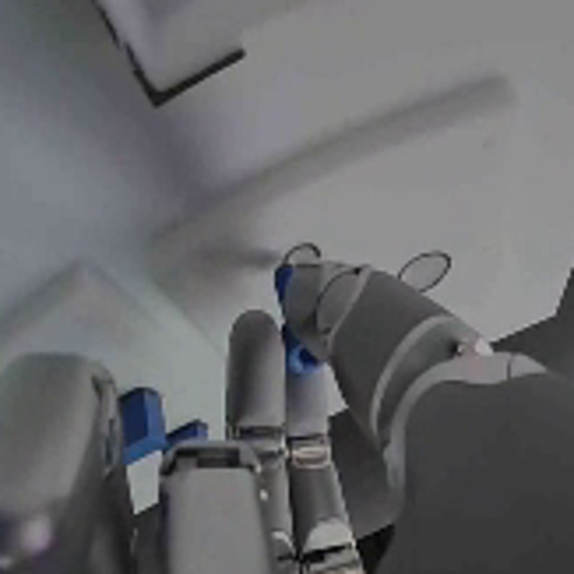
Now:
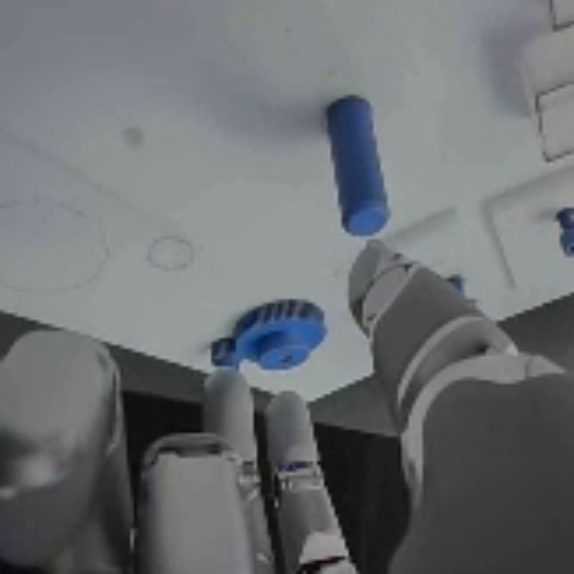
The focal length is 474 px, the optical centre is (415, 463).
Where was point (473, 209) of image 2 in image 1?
[117, 263]
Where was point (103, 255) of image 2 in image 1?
out of view
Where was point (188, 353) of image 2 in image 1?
out of view
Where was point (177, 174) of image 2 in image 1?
out of view
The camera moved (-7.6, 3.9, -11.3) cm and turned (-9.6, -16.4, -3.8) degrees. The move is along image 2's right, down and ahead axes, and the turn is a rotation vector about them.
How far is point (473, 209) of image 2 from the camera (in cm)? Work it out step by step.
In image 1: (117, 263)
Lens distortion: too large to triangulate
Depth ≈ 23.4 cm
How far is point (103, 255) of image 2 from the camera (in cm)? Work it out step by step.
In image 1: out of view, so can't triangulate
Depth ≈ 17.6 cm
